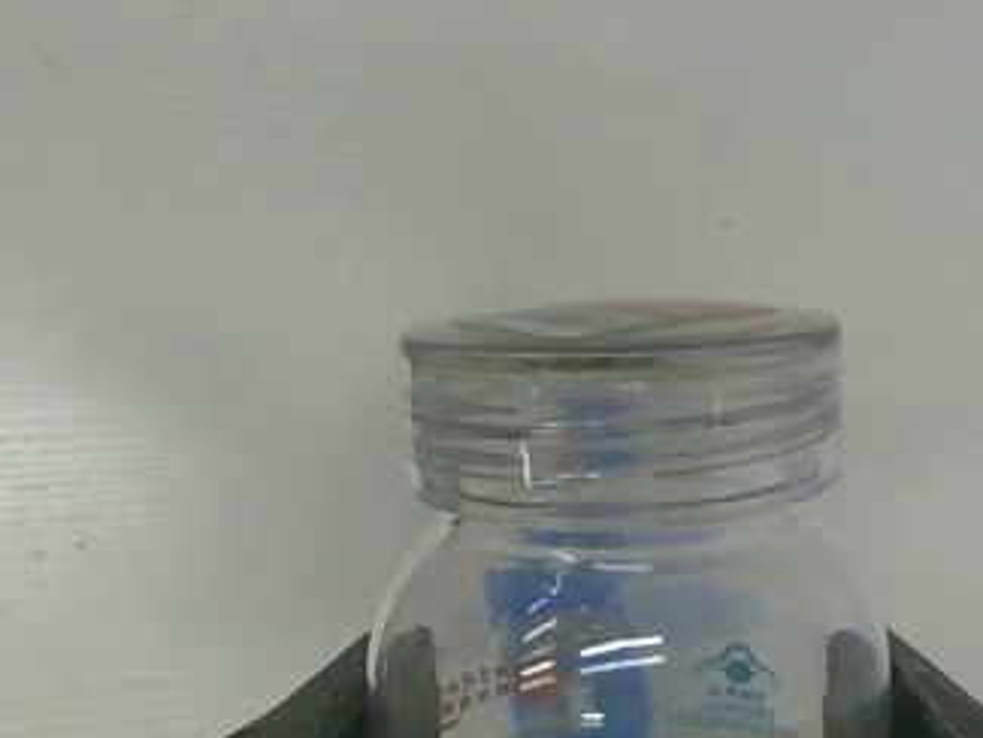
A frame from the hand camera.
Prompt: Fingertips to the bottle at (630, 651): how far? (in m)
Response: 0.060 m

